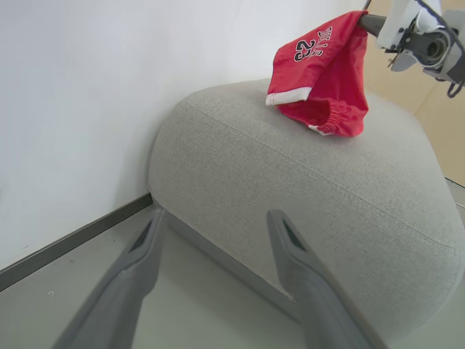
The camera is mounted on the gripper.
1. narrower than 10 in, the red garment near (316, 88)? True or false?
true
